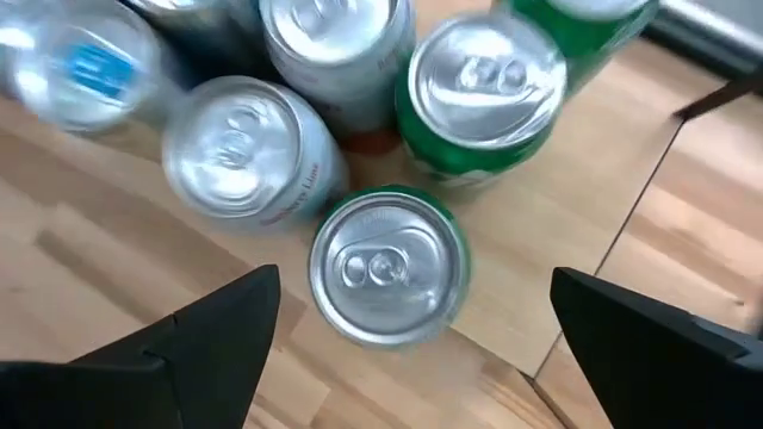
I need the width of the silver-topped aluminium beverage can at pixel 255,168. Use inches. 2
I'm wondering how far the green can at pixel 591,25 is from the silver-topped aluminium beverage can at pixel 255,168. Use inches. 5
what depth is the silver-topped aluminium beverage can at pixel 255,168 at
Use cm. 15
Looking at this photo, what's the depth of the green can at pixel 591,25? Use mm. 142
